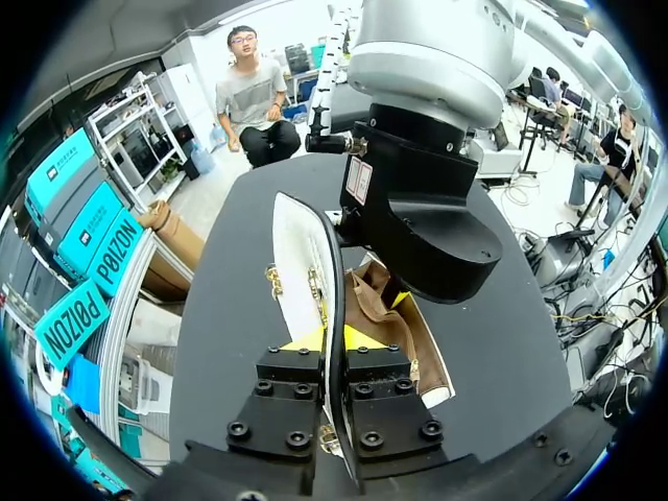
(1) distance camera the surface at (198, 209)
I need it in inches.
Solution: Approx. 91.4 in
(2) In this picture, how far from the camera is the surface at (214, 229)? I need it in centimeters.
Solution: Approx. 53.4 cm
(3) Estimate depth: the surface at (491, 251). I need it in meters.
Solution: Approx. 0.092 m
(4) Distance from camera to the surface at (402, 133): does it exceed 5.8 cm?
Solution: Yes
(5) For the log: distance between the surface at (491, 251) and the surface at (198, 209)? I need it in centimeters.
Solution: Approx. 286.3 cm
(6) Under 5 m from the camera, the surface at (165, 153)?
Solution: Yes
